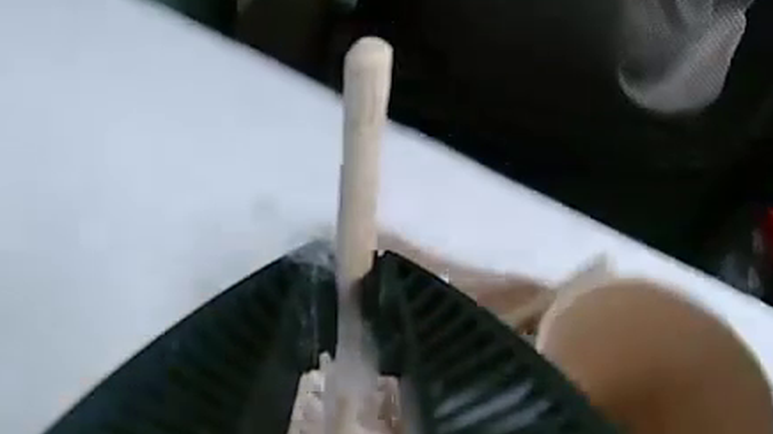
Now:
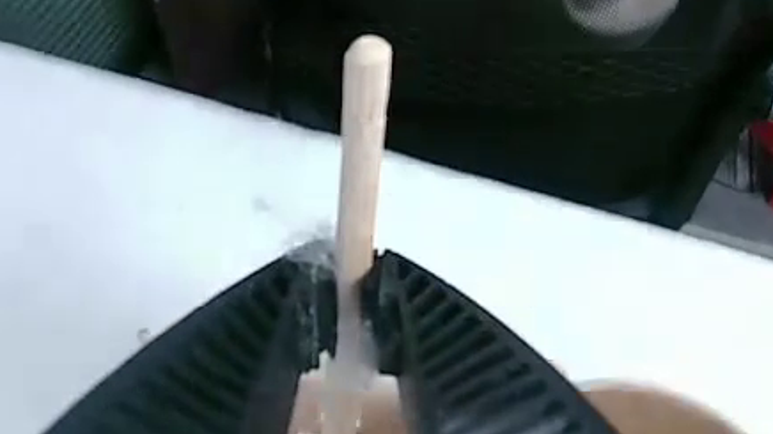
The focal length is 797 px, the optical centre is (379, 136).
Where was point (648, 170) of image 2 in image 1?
[661, 239]
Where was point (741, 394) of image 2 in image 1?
hidden
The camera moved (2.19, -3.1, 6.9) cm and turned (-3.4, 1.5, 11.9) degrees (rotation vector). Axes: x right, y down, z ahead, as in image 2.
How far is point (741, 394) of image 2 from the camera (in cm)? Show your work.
Match in image 1: hidden, so can't triangulate
Depth ≈ 36.5 cm
